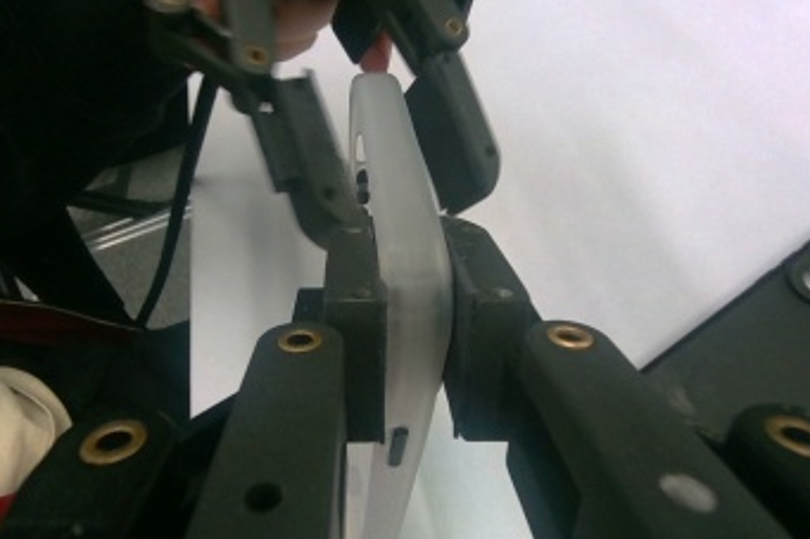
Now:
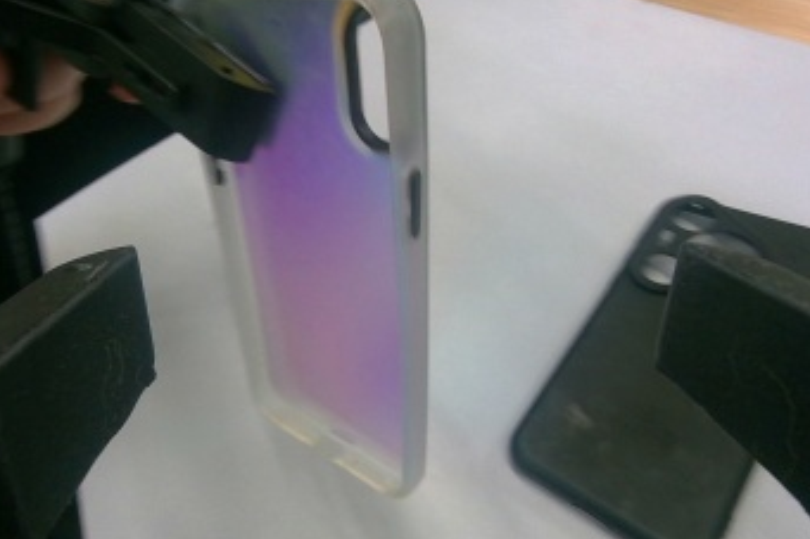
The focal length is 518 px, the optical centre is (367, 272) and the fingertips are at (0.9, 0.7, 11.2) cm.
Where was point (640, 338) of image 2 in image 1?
[774, 343]
